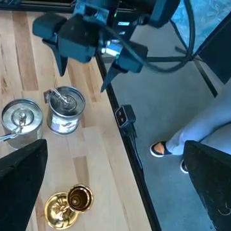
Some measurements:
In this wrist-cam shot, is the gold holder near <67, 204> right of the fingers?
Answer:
No
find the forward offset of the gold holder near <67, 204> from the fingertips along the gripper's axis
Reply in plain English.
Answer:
Along the gripper's pointing direction, the gold holder near <67, 204> lies ahead of the fingertips by 23.4 centimeters.
